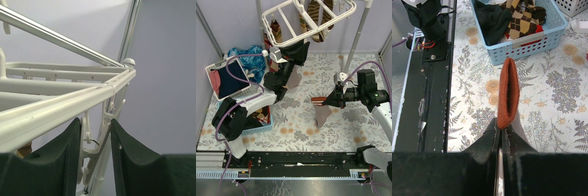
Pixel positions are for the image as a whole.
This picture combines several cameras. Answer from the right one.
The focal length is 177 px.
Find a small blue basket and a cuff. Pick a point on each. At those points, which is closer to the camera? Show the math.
Small blue basket: at (532, 45), depth ~ 45.3 cm
Cuff: at (508, 92), depth ~ 13.0 cm
Compare the depths: 13.0 < 45.3
Closer: cuff
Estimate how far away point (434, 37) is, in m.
0.528
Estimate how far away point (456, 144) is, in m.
0.408
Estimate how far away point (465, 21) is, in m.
0.584
